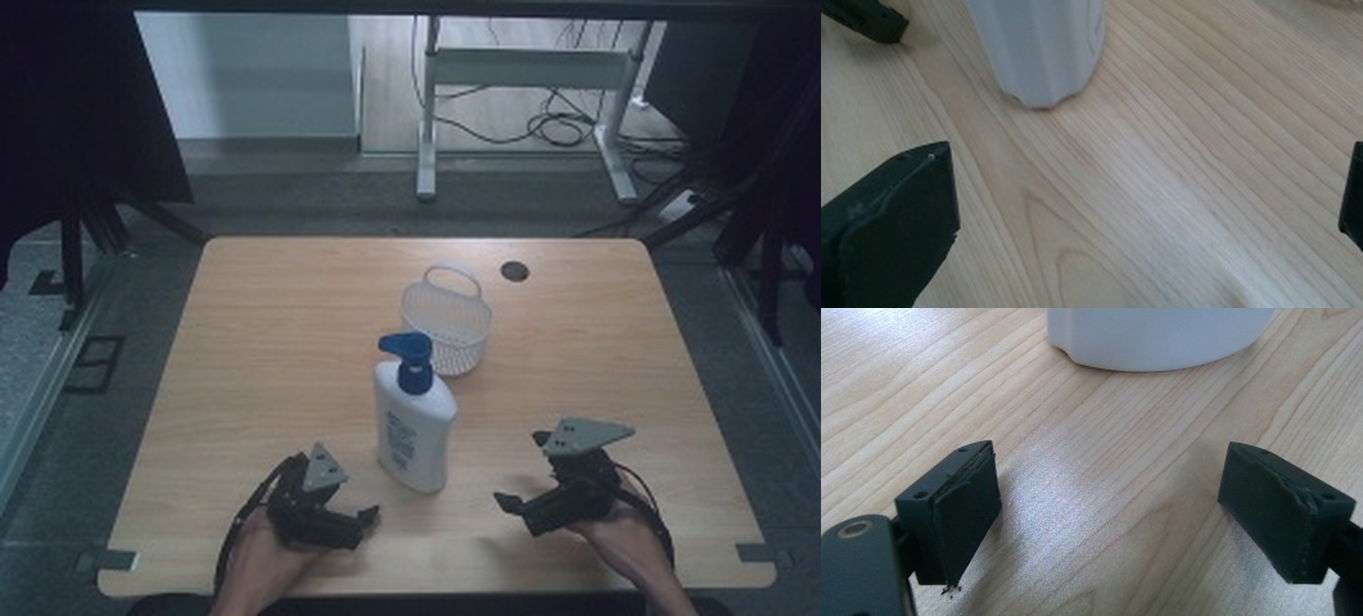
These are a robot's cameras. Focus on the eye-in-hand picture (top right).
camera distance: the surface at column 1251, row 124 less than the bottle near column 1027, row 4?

no

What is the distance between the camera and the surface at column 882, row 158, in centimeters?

~18.4cm

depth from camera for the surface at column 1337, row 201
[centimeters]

~15.4cm

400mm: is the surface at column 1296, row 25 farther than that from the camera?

no

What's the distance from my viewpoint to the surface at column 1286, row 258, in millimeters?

~145mm

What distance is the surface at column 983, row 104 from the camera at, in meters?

~0.195m

